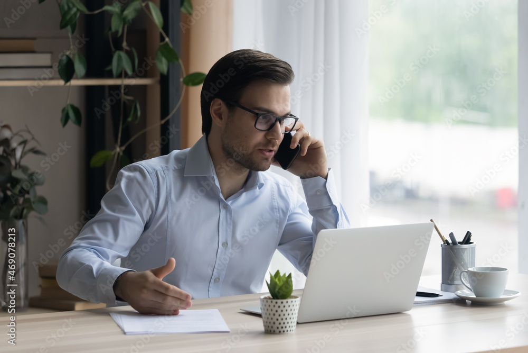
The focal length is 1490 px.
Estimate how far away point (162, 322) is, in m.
3.434
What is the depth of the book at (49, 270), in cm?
458.5
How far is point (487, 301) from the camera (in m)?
3.637
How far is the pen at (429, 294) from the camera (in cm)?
371.0
